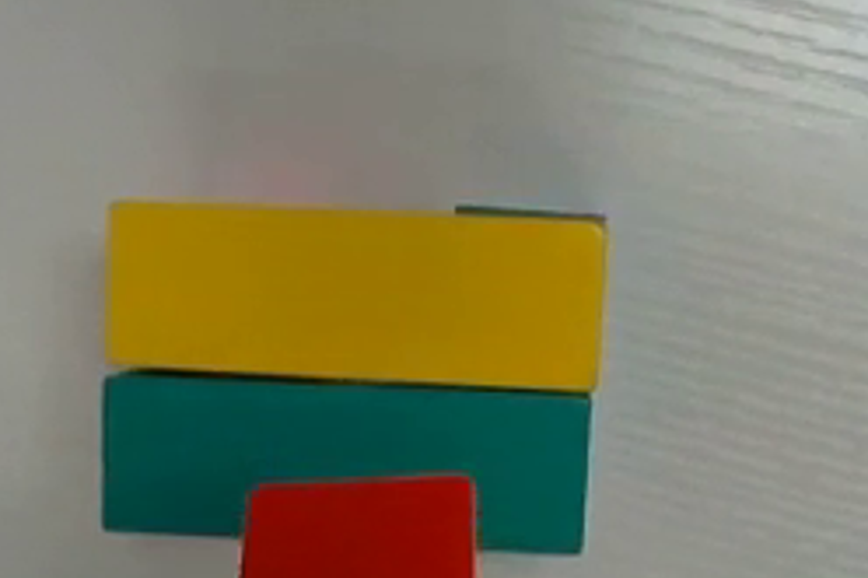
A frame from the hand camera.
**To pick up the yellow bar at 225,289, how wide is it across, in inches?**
Roughly 1.0 inches.

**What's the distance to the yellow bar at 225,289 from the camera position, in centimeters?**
Close to 20.9 centimeters.

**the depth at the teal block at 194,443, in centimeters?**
Roughly 21.2 centimeters from the viewpoint.

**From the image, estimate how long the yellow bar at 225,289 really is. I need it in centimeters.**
Looks like 7.4 centimeters.

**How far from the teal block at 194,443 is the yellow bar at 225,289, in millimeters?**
Looks like 24 millimeters.

